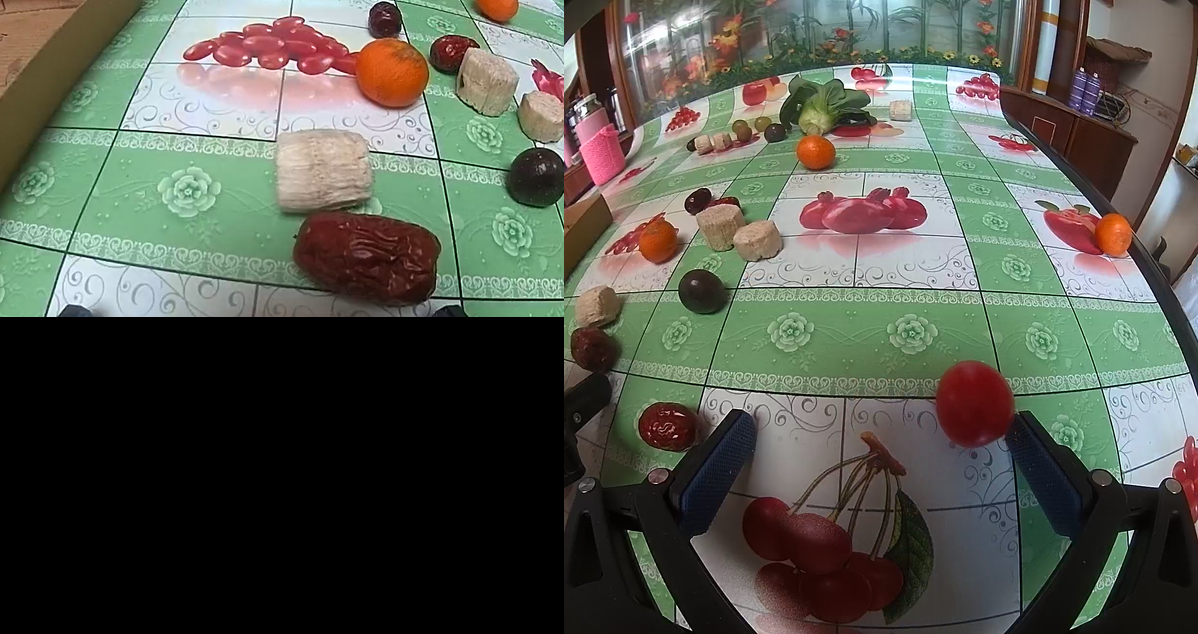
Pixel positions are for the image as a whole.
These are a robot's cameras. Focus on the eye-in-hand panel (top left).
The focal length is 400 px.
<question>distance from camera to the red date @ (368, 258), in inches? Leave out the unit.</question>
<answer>4</answer>
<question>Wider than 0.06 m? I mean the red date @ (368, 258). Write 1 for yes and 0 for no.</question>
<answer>0</answer>
